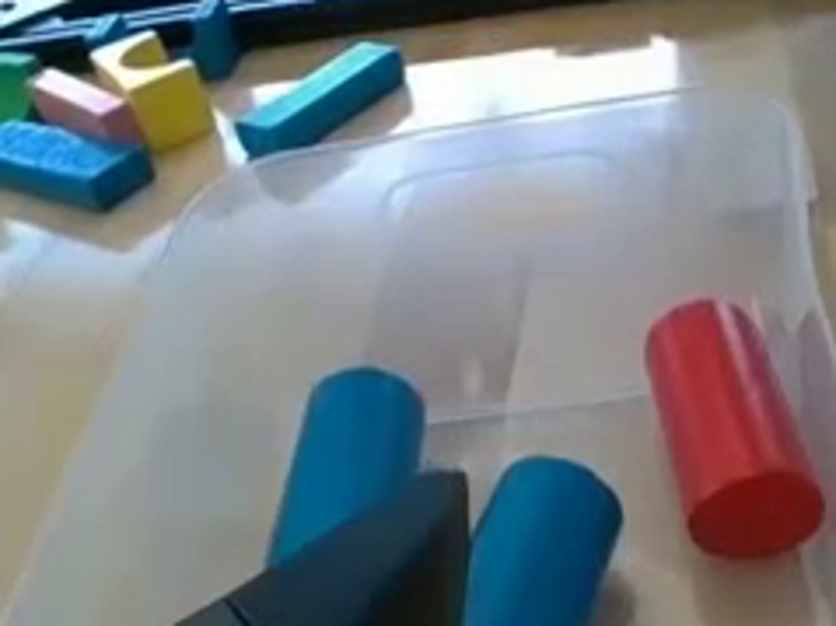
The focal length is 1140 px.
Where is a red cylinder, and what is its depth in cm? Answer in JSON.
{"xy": [753, 498], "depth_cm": 23.6}
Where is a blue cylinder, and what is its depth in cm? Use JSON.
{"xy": [543, 547], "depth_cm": 22.6}
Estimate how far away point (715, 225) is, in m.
0.364
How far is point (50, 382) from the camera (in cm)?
35.8
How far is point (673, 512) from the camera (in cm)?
27.1
